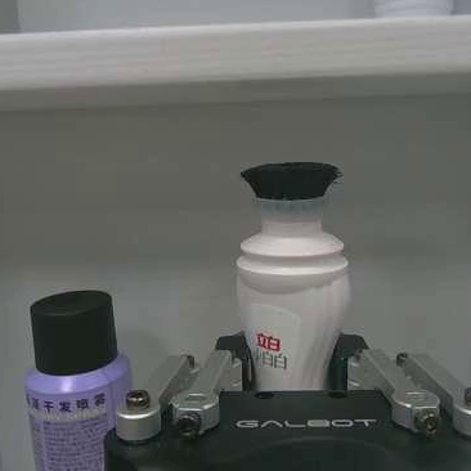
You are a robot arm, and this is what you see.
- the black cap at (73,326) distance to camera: 8 inches
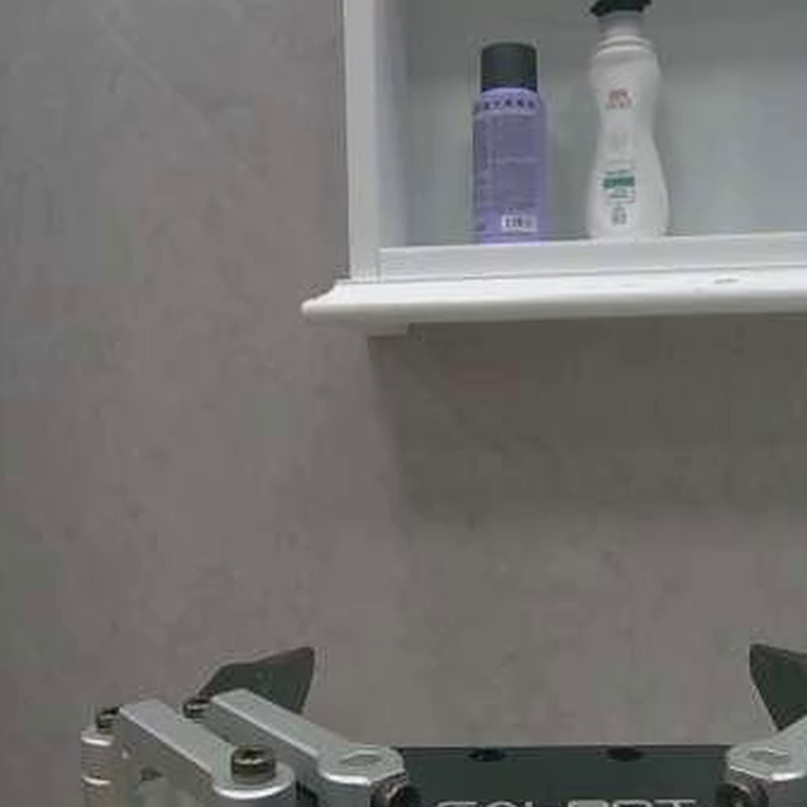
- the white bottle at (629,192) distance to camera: 21 inches
